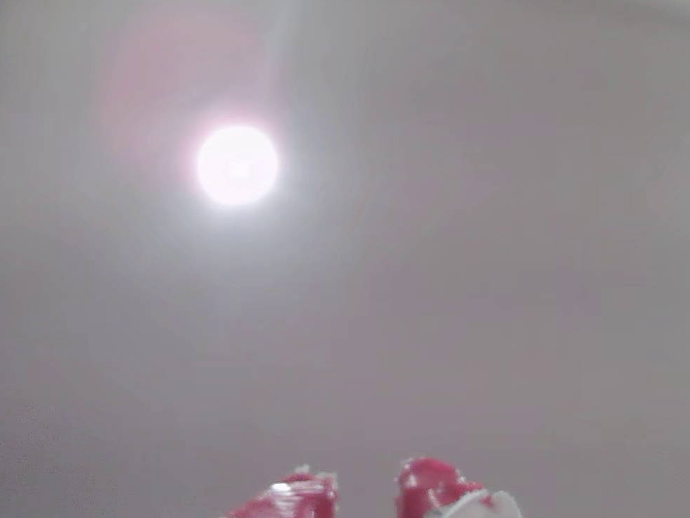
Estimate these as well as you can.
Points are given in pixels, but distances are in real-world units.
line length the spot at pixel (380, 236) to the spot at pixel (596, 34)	18.9 in
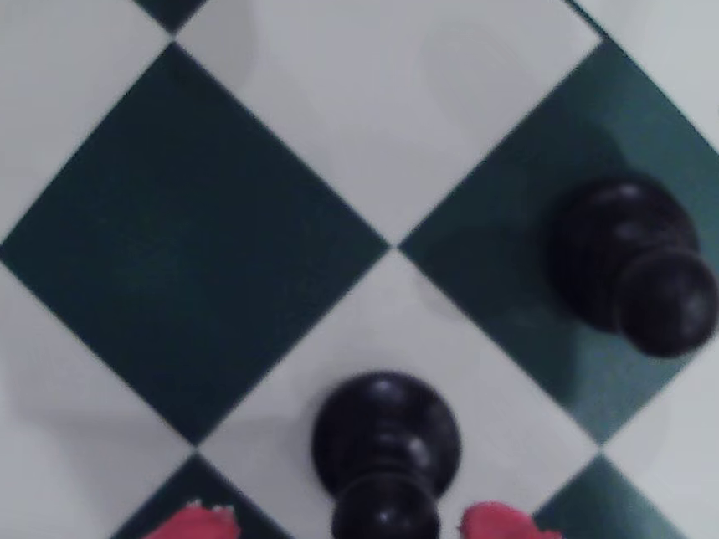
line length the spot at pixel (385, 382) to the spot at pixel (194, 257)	1.1 in
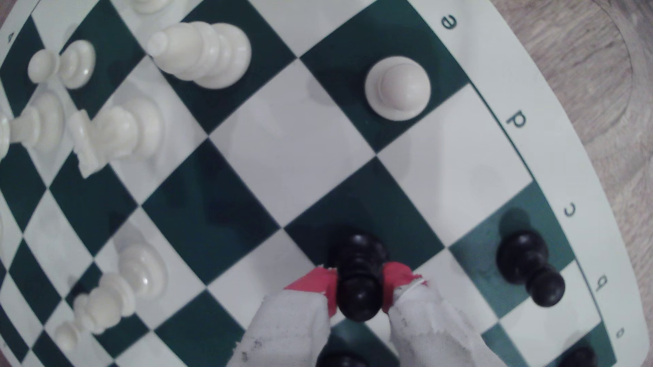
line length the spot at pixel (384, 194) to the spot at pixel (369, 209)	0.3 in
